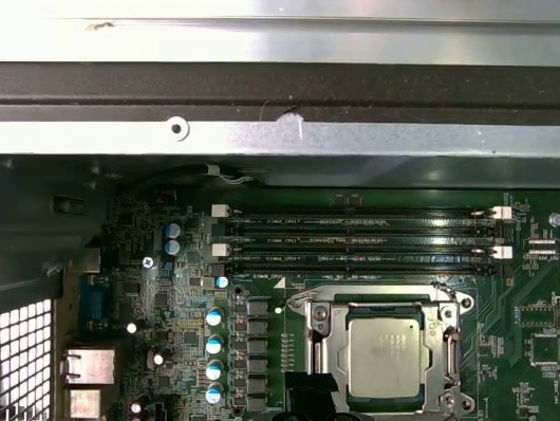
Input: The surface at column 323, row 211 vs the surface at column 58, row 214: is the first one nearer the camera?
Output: nope
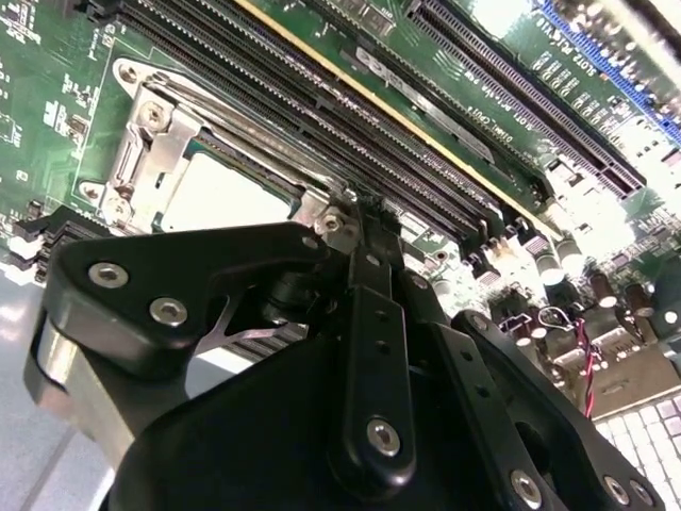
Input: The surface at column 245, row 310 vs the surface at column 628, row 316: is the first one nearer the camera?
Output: yep
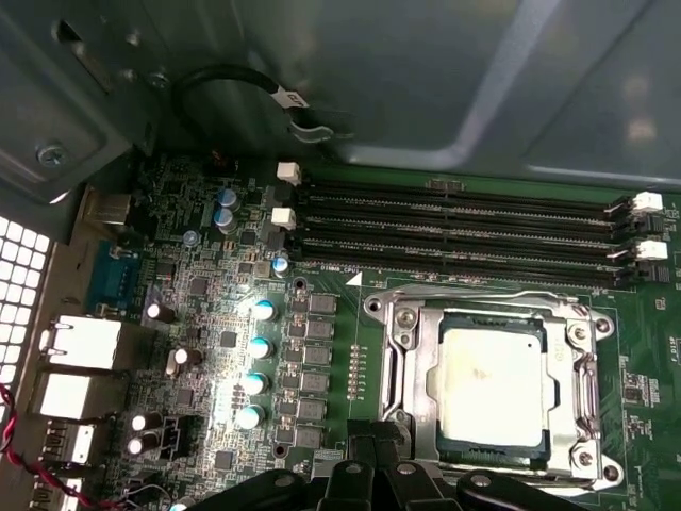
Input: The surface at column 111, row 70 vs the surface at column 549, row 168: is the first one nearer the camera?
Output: yep
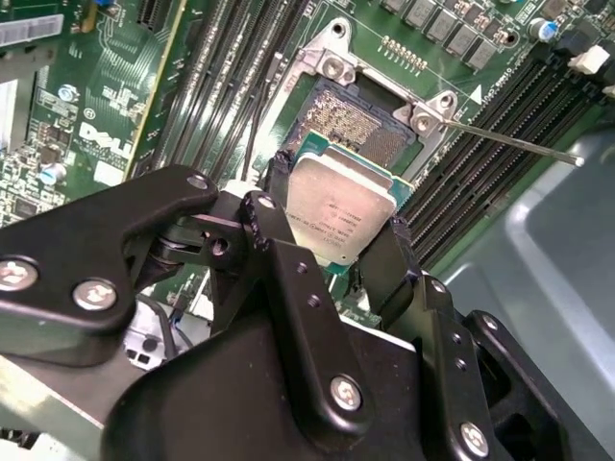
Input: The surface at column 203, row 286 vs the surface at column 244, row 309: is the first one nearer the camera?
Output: nope
